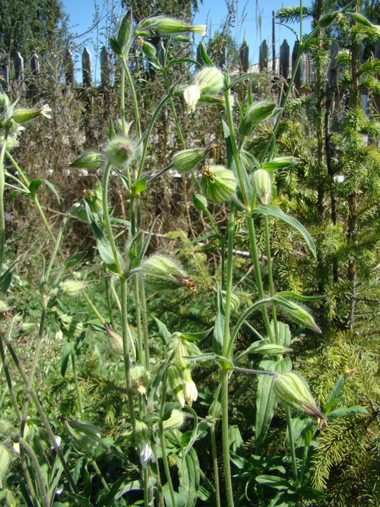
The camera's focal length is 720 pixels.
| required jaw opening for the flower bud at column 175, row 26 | 0.7 cm |
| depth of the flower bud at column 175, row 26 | 33.1 cm |
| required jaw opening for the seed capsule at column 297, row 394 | 1.1 cm |
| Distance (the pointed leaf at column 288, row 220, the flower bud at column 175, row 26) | 11.4 cm |
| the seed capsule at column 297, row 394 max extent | 2.7 cm |
